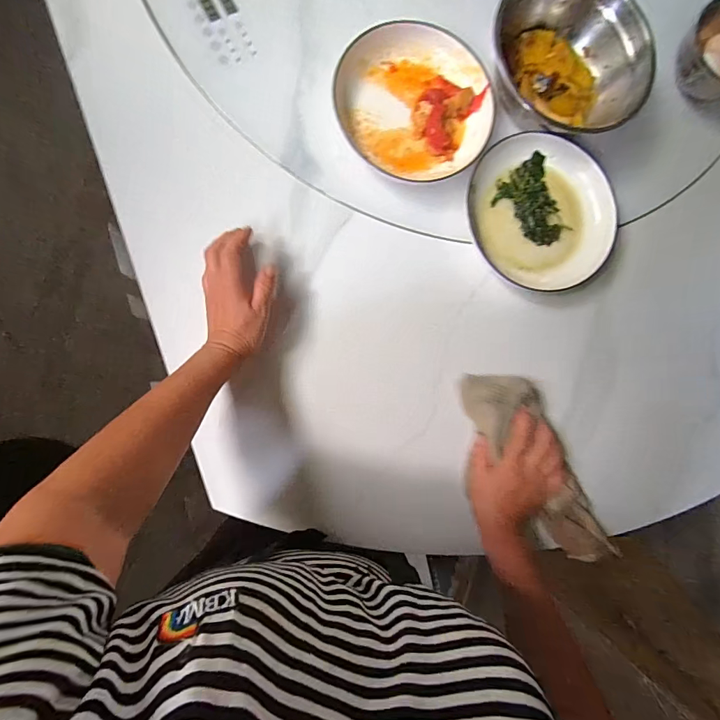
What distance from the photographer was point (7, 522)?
23.7cm

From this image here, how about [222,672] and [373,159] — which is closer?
[222,672]

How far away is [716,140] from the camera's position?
2.043 ft

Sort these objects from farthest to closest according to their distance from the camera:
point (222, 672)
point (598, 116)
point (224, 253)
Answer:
point (598, 116)
point (224, 253)
point (222, 672)

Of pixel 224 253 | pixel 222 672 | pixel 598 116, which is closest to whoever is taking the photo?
pixel 222 672

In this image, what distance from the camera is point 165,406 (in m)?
0.34

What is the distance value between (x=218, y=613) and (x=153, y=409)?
7.50 inches

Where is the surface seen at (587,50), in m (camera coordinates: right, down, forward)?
(0.328, -0.446, 0.567)

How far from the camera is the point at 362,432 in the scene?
0.49 meters

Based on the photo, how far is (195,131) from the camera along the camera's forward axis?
1.591ft

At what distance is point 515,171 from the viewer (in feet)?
1.73

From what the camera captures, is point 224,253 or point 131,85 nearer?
point 224,253

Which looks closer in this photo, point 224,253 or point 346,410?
point 224,253

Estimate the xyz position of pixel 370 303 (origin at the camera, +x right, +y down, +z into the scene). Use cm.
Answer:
(1.4, -7.3, 50.6)

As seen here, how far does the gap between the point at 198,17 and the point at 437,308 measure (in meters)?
0.48

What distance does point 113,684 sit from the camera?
168 mm

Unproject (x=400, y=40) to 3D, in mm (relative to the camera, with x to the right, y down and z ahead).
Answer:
(53, -411, 506)

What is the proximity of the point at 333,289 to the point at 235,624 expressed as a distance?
37.5 cm

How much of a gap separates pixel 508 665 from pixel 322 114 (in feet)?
1.90

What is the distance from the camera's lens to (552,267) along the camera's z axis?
1.686 ft

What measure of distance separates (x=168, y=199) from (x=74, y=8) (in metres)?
0.26

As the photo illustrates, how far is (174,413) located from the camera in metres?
0.34

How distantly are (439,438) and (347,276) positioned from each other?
0.769 feet
